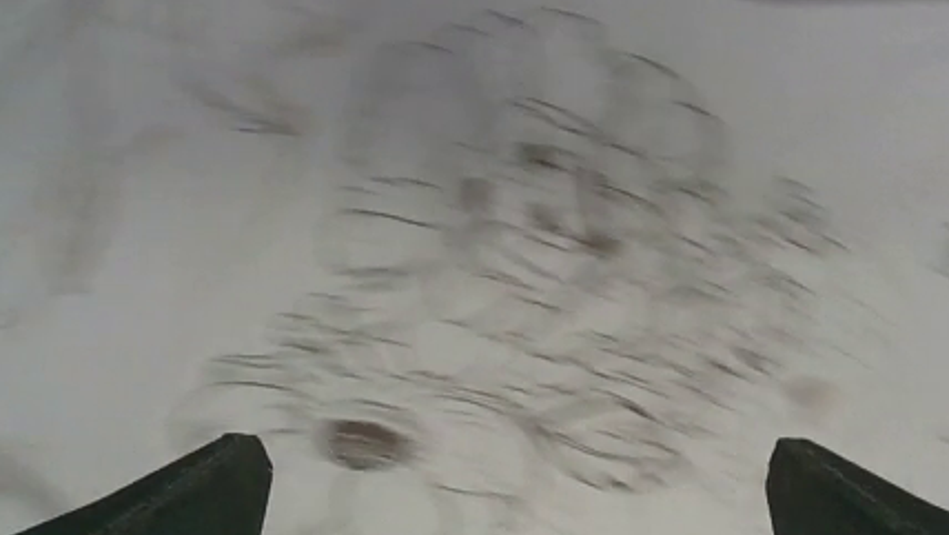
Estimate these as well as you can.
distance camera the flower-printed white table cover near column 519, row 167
Roughly 0.239 m
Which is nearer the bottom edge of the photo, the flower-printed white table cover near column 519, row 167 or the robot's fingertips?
The robot's fingertips
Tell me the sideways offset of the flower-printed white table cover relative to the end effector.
0.005 m to the right
